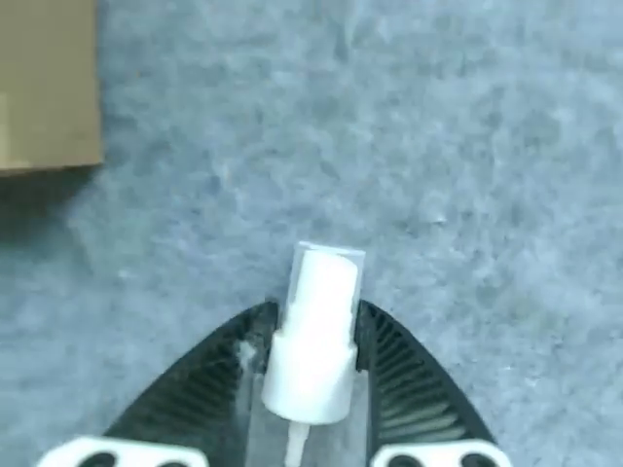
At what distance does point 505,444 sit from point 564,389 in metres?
0.024

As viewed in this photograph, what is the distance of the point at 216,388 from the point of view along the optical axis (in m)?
0.092

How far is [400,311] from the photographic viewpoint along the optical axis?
4.99 inches

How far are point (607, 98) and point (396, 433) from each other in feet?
0.329

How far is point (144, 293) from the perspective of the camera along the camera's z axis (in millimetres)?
125

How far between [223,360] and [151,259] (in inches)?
1.62

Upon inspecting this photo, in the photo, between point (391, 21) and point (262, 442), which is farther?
point (262, 442)

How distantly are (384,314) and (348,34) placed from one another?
7.3cm

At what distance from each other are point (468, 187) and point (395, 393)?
59 millimetres

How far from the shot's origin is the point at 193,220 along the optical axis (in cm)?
12.1

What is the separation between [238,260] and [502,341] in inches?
3.16

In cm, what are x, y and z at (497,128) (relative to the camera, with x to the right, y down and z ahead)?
(4.6, -2.8, 11.6)

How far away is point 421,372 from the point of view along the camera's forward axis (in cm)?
9.7

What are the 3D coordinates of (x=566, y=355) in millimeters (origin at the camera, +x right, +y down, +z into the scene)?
(71, 36, 129)

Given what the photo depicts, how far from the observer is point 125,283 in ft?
0.410

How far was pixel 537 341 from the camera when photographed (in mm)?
128

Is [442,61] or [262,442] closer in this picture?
[442,61]

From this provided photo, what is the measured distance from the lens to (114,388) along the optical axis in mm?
131

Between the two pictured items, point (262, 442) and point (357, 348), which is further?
point (262, 442)

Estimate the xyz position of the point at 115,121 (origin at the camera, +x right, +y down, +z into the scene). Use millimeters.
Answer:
(-55, -30, 116)

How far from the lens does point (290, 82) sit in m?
0.114
